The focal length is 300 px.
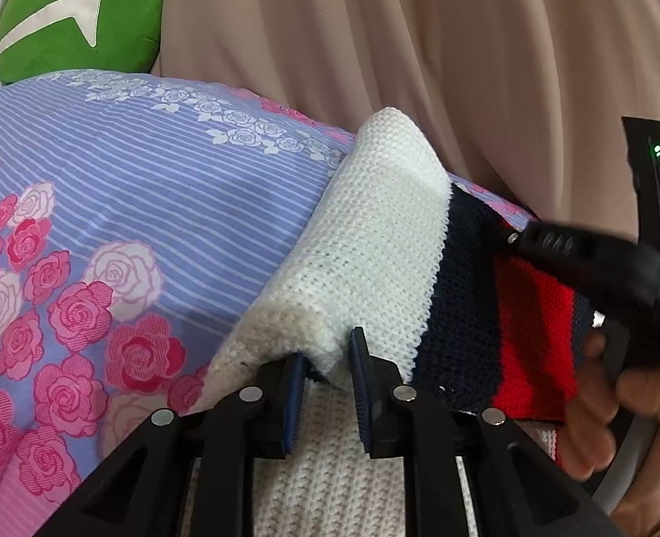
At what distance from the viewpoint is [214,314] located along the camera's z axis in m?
0.121

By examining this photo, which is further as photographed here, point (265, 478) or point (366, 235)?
point (366, 235)

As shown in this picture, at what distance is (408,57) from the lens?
0.234 metres

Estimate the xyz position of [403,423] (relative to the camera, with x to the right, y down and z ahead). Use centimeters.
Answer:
(2.0, 4.1, 6.9)

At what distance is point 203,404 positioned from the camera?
87mm

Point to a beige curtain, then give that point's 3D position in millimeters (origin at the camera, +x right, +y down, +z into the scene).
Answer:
[423, 47], at (95, -221, 224)

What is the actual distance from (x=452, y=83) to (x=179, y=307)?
31.0 centimetres

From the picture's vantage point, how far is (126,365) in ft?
0.301

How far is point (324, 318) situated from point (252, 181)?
10.1 cm

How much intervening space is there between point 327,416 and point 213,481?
6.1 cm

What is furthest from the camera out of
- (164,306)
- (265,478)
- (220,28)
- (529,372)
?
(220,28)

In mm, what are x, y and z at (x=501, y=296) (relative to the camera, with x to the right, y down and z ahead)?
(104, 17, 156)

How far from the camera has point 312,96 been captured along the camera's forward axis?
30.3 cm

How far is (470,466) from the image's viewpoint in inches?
2.32

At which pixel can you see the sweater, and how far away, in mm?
(375, 257), 131 mm

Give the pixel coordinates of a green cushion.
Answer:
(73, 13)

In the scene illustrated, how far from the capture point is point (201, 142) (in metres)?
0.165

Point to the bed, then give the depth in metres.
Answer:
(146,200), 0.131 metres

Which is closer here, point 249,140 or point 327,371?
point 327,371

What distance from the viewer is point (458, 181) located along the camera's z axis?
12.12 inches

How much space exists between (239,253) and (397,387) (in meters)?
0.098
